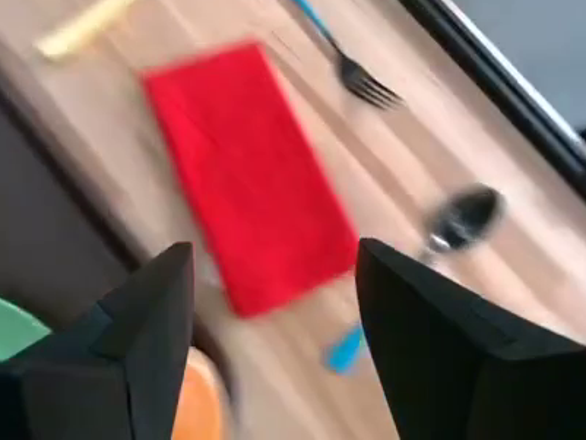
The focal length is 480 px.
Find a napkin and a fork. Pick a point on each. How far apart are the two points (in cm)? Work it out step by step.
Napkin: pixel (282, 241), depth: about 39.4 cm
Fork: pixel (360, 82), depth: about 43.7 cm
Gap across the image: about 15.9 cm
Depth gap = 43.7 - 39.4 = 4.3 cm
Distance = sqrt(gap across the image^2 + depth gap^2) = sqrt(15.9^2 + 4.3^2) = 16.5 cm
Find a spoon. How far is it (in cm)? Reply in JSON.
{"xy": [461, 222], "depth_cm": 40.0}
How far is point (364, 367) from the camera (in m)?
0.389
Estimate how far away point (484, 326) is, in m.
0.065
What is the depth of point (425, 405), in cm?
7.4
